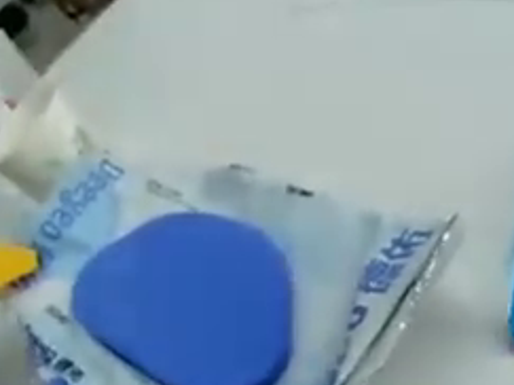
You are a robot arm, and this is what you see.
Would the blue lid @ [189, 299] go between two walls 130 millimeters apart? Yes
